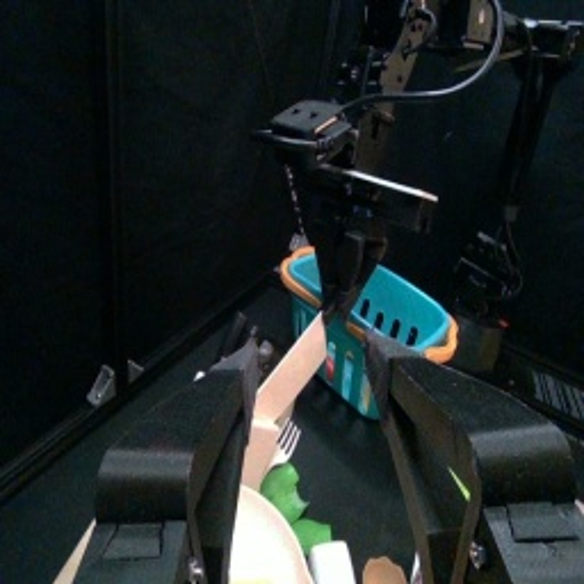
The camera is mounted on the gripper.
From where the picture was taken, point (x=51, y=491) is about 0.34 m away.
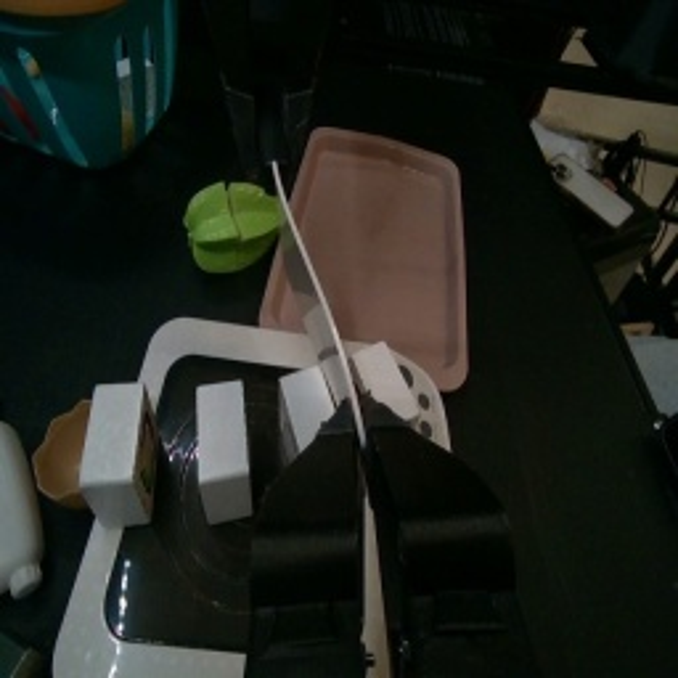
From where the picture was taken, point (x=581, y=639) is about 0.22 m away.
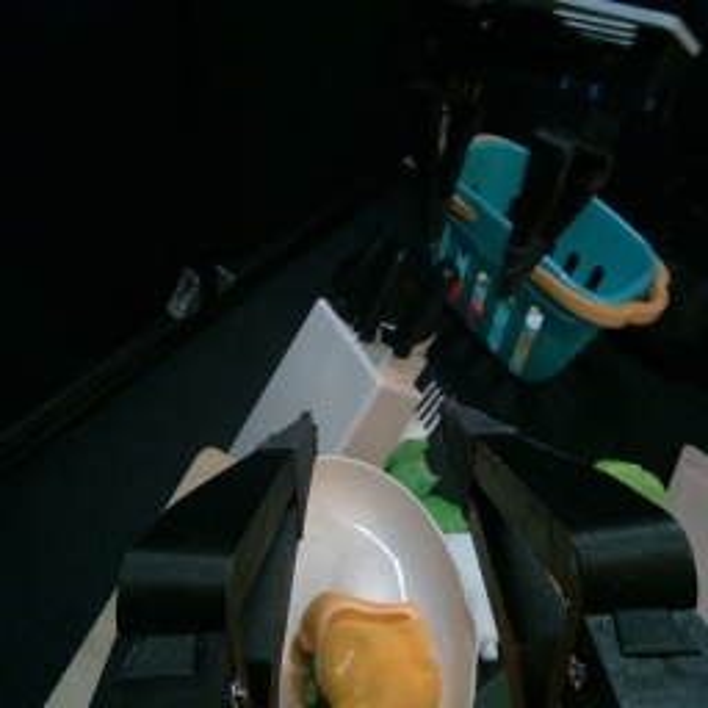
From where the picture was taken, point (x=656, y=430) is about 0.48 m away.
